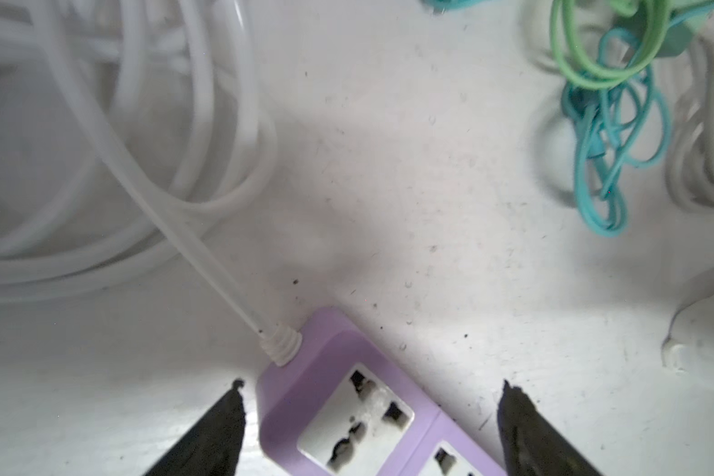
Prompt: Which way is the lilac plastic power strip, left or right of the gripper jaws? Tell me briefly.
Response: Easy: left.

Prompt: how far left-right is the white plug block located at column 359, row 424 relative to the hand
Tell me briefly.
Response: Approximately 0.1 inches left.

Prompt: Give the depth of the white plug block located at column 359, row 424 relative to the camera. Answer in a sentence.
Response: It's roughly 4.5 inches from the lens.

Prompt: In the approach direction, what's the distance between the fingertips and the lilac plastic power strip? Tell me briefly.
Response: Something like 0.5 inches.

